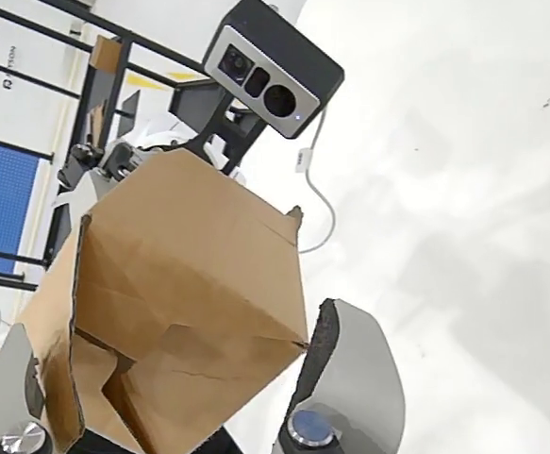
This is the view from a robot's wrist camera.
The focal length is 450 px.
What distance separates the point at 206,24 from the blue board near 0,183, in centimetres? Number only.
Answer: 224.6
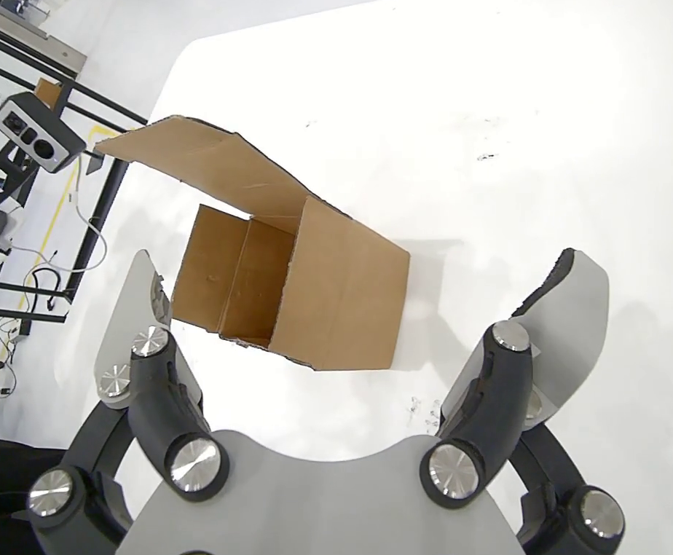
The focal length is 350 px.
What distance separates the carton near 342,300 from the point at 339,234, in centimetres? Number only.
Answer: 3.7
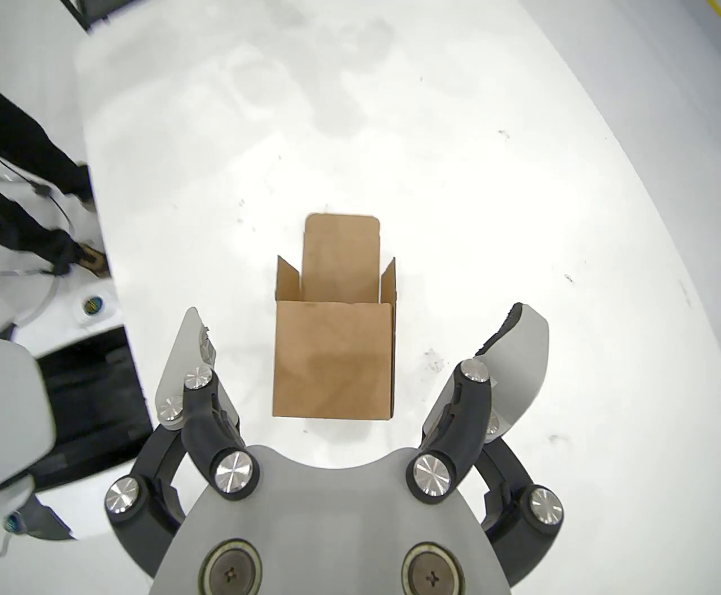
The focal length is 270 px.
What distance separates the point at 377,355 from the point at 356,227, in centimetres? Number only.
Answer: 14.2
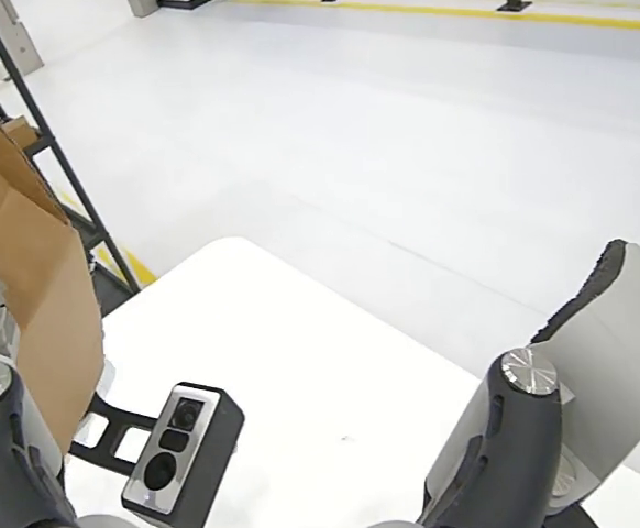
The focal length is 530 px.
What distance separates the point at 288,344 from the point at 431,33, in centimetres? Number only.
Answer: 249.3
